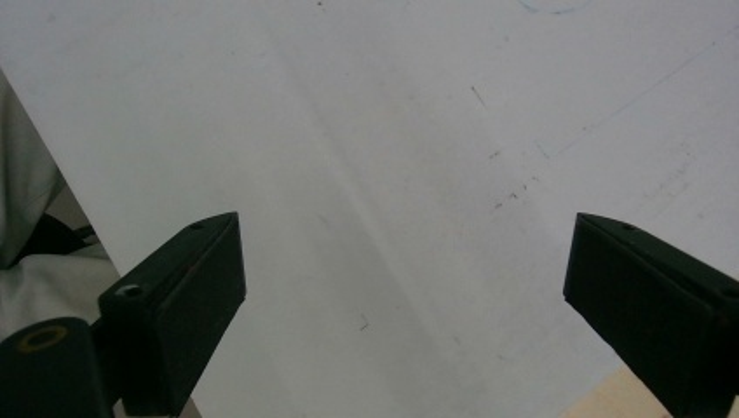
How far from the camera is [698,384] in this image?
6.3cm

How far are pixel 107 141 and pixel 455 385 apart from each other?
0.249m

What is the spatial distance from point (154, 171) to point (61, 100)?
0.074 m

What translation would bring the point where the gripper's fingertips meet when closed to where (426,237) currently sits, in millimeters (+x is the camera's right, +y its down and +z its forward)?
(25, 11, 111)

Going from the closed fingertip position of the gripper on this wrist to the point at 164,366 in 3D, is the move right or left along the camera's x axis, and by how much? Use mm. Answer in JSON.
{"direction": "left", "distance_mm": 43}

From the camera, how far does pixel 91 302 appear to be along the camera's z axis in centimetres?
33.7

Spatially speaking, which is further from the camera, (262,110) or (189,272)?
(262,110)

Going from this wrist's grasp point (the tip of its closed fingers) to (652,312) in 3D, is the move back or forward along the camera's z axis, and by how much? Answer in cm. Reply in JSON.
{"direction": "back", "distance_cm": 4.1}

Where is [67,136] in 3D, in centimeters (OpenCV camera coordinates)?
(-18.1, -4.3, 22.5)

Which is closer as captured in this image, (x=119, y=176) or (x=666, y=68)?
(x=119, y=176)

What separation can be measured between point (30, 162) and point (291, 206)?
0.344 meters

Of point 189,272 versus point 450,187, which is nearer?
point 189,272

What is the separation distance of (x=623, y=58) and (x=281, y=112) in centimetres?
22.5

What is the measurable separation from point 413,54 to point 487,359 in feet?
0.623

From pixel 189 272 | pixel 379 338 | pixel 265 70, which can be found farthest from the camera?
pixel 265 70

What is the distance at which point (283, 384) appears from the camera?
209 mm

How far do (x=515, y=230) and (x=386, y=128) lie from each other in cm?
10.0

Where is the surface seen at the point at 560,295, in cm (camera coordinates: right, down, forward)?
(11.3, 5.1, 22.2)

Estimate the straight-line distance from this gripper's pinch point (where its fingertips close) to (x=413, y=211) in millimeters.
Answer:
115

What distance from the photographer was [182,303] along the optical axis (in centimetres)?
6.8

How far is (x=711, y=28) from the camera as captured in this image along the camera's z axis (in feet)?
0.830

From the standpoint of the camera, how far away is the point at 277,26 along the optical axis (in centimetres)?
24.0

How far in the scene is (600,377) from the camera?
0.216 meters

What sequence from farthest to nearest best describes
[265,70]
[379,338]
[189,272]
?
[265,70], [379,338], [189,272]

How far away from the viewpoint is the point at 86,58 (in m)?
0.233

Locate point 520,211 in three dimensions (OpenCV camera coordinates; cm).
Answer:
(9.1, 0.2, 22.9)

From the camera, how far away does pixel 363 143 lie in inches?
9.09
